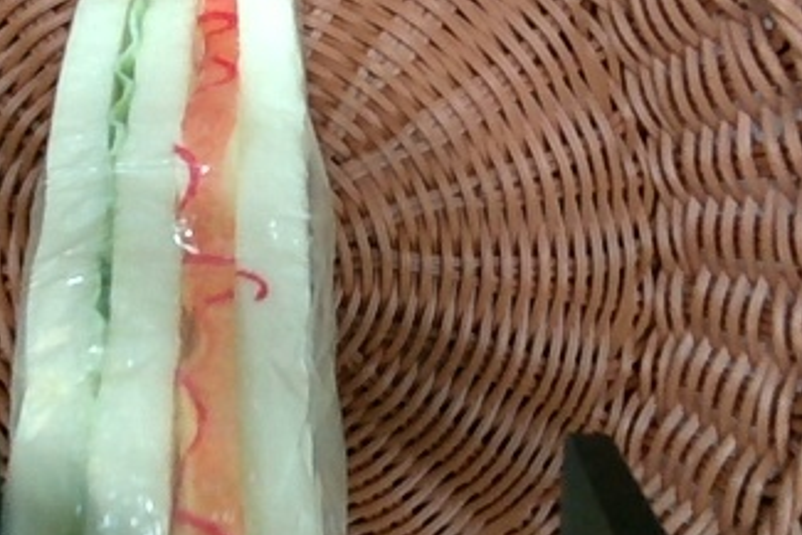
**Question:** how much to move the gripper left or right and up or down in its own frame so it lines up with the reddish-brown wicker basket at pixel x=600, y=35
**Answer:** right by 7.3 cm and up by 6.6 cm

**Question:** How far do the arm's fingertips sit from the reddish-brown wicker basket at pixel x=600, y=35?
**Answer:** roughly 13.2 cm

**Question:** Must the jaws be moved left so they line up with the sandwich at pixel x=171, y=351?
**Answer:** yes

